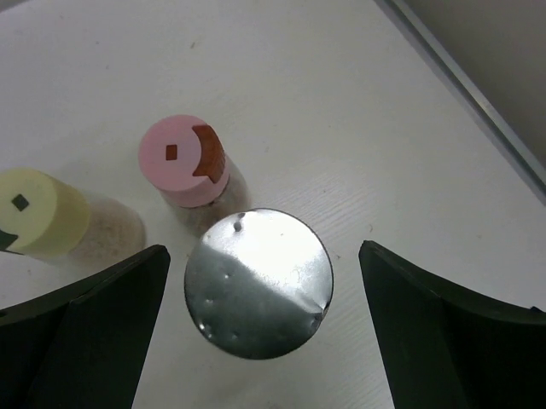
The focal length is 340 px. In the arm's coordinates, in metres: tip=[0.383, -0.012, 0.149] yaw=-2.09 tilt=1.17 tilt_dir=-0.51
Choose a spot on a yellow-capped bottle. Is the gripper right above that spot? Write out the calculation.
Yellow-capped bottle: at (55, 223)
Spot straight below the gripper: (263, 250)
Gap right in the picture: about -0.114 m
Gap up in the picture: about 0.021 m
Picture right, in the arm's axes = (cos(yaw), sin(yaw)) = (cos(-2.09), sin(-2.09)) = (-0.496, -0.868)
Picture up, in the arm's axes = (-sin(yaw), cos(yaw)) = (0.868, -0.496)
Move = gap right * picture right + gap up * picture up = -0.114 * (-0.496, -0.868) + 0.021 * (0.868, -0.496) = (0.075, 0.089) m
Target = tip + move = (0.383, -0.012) + (0.075, 0.089) = (0.458, 0.077) m
Distance to move = sqrt(0.075^2 + 0.089^2) = 0.116 m
Lined up (within 0.02 m)? 0.116 >= 0.02, so no
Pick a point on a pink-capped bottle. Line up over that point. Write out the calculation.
Pink-capped bottle: at (184, 161)
Spot straight below the gripper: (263, 250)
Gap right in the picture: about -0.045 m
Gap up in the picture: about 0.054 m
Picture right, in the arm's axes = (cos(yaw), sin(yaw)) = (cos(-2.09), sin(-2.09)) = (-0.496, -0.868)
Picture up, in the arm's axes = (-sin(yaw), cos(yaw)) = (0.868, -0.496)
Move = gap right * picture right + gap up * picture up = -0.045 * (-0.496, -0.868) + 0.054 * (0.868, -0.496) = (0.069, 0.012) m
Target = tip + move = (0.383, -0.012) + (0.069, 0.012) = (0.452, 0.000) m
Distance to move = sqrt(0.069^2 + 0.012^2) = 0.070 m
Lined up before the move (within 0.02 m)? 0.070 >= 0.02, so no
